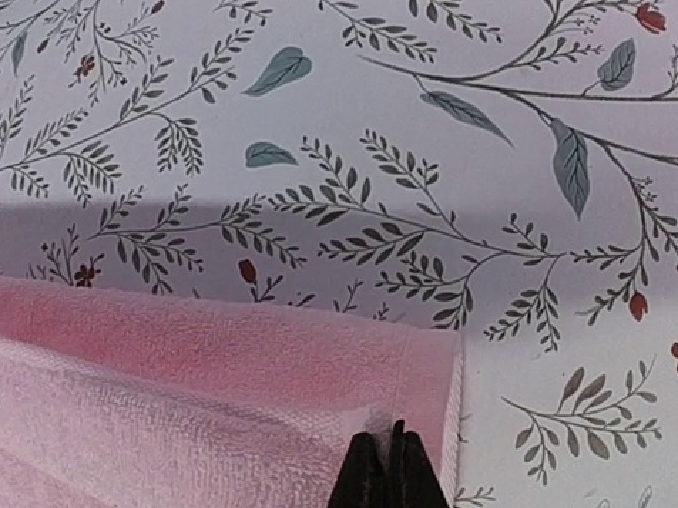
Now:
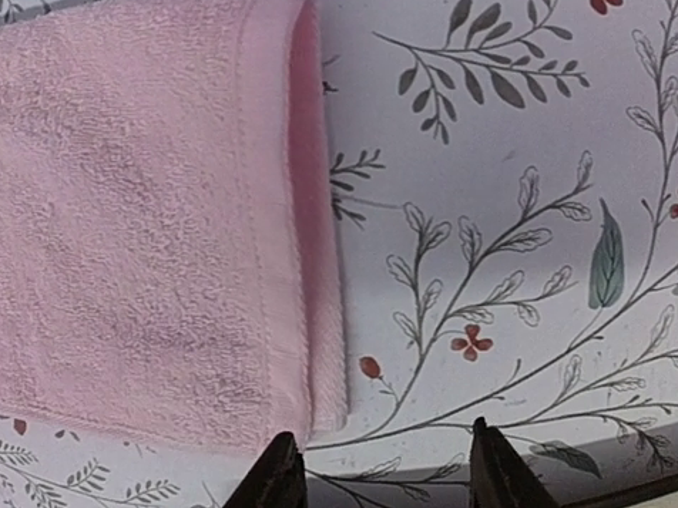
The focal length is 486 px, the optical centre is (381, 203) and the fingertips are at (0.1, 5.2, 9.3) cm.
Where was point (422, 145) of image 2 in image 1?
[526, 486]
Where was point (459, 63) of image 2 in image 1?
[565, 425]
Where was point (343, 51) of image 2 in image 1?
[476, 411]
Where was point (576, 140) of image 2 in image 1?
[642, 479]
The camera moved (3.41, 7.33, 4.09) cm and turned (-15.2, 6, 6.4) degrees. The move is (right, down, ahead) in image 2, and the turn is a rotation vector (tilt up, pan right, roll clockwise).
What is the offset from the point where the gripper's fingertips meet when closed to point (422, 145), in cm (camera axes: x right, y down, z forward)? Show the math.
In image 1: (526, 486)
Lens distortion: too large to triangulate
Depth by eye ≈ 14.4 cm
Right of the camera = (x − centre x) × depth ÷ focal length = (422 − 381) × 14.4 ÷ 486 = 1.2 cm
Down from the camera = (y − centre y) × depth ÷ focal length = (145 − 203) × 14.4 ÷ 486 = -1.7 cm
From the fingertips = (right, down, depth) − fingertips = (1.2, -1.7, 14.4) − (0.1, 5.2, 9.3) = (1.1, -6.9, 5.1) cm
Between the fingers? no
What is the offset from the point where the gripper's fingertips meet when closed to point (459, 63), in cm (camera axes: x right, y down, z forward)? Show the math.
In image 1: (565, 425)
Lens distortion: too large to triangulate
Depth by eye ≈ 14.3 cm
Right of the camera ≈ 2.4 cm
Down from the camera ≈ -4.3 cm
From the fingertips = (right, down, depth) − fingertips = (2.4, -4.3, 14.3) − (0.1, 5.2, 9.3) = (2.3, -9.5, 5.0) cm
Between the fingers? no
